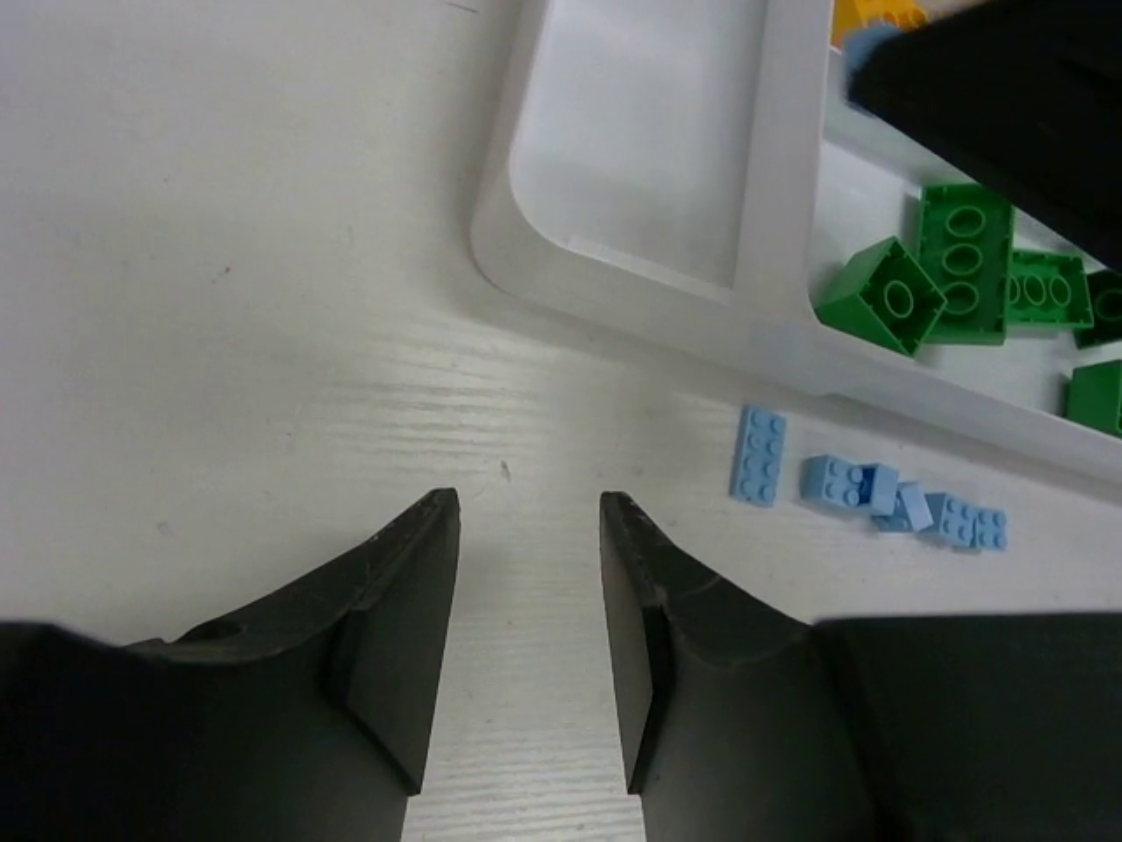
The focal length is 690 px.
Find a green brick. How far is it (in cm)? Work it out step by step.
Position in the image: (882, 299)
Opposite edges: (841, 270), (933, 325)
Span in the image = √((933 − 841)² + (325 − 270)²) = 107 px
True span ≈ 3.6 cm
Distance from the camera = focal length × true span ÷ span in the image = 690 × 3.6 ÷ 107 = 23.2 cm
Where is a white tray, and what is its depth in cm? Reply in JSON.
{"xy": [672, 193], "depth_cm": 23.3}
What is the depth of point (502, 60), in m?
0.22
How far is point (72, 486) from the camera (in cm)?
16.2
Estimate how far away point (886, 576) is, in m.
0.25
